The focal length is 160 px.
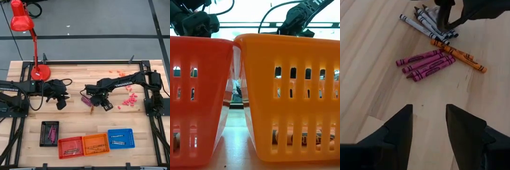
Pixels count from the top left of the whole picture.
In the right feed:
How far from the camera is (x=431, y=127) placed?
238 millimetres

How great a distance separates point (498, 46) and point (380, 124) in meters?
0.263

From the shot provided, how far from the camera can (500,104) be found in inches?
10.73

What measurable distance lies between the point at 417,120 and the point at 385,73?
0.298 feet

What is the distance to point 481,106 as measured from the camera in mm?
265

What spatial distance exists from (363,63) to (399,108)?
3.77 inches

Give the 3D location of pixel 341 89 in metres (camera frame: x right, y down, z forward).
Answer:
(-0.126, 0.006, 0.236)

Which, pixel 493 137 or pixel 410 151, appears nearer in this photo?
pixel 493 137

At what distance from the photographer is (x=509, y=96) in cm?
28.1

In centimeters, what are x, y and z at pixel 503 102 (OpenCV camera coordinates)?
(13.1, 3.0, 27.5)

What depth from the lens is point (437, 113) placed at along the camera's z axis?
0.248m

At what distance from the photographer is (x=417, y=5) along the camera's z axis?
12.86 inches

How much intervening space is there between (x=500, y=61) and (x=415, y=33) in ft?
0.550

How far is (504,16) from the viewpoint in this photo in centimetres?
35.6

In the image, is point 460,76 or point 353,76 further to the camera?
point 460,76

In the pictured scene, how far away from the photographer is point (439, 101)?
0.840 ft
